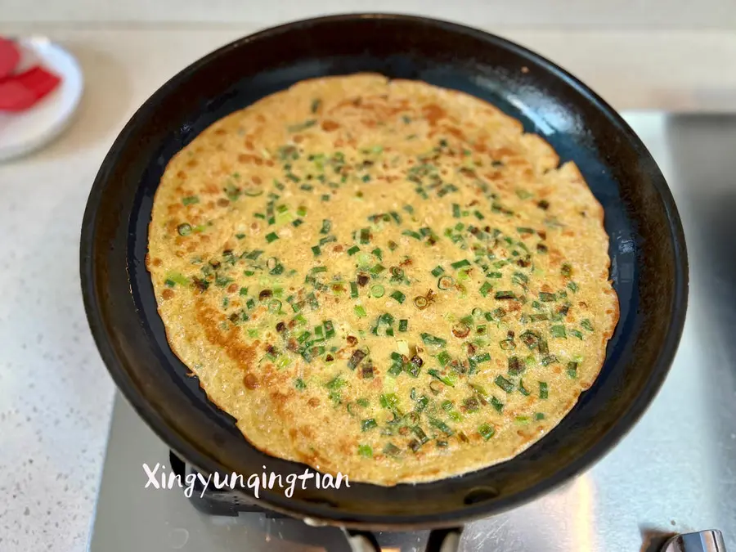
Tell me which of the spot at (253, 124) and the pan rim at (329, 511) is more distant from the lens. Answer in a sentence.
Between the spot at (253, 124) and the pan rim at (329, 511), the greater distance from the camera belongs to the spot at (253, 124).

From where this photo was taken, how far away is the pancake at (382, 276)? Answer in a sentence.
In this image, the depth of the pancake at (382, 276) is roughly 46.4 cm.

In the actual world, the pan rim at (329, 511) is how far from the pancake at (382, 276)? Answer in a sentence.
The distance of the pan rim at (329, 511) from the pancake at (382, 276) is about 13.0 cm.

